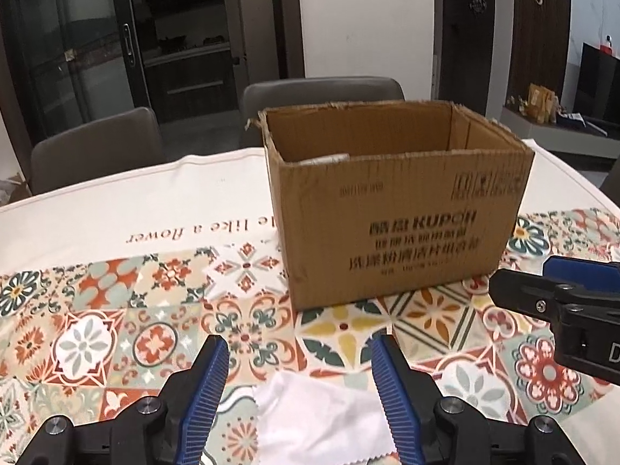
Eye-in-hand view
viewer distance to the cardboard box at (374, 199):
9.3 in
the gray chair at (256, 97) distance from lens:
25.1 in
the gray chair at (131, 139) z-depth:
24.4 in
